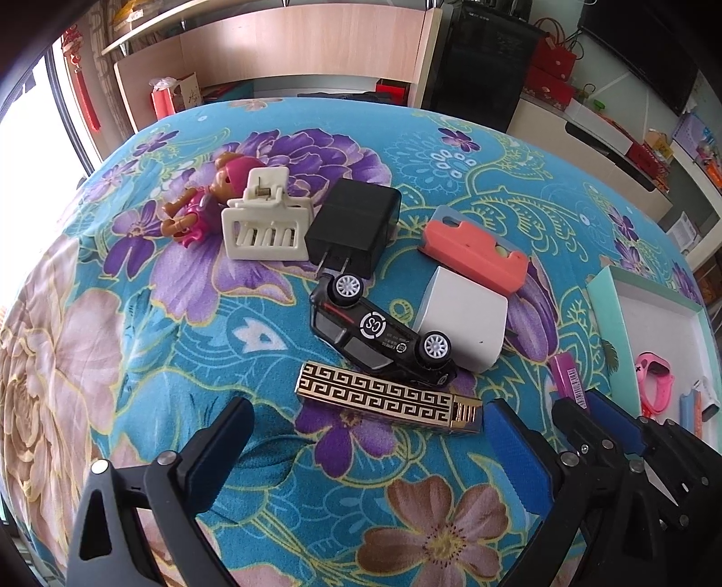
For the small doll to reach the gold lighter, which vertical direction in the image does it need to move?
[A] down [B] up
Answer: [A] down
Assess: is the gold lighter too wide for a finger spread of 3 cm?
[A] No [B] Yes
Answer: [A] No
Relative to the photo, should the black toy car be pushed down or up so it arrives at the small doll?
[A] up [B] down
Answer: [A] up
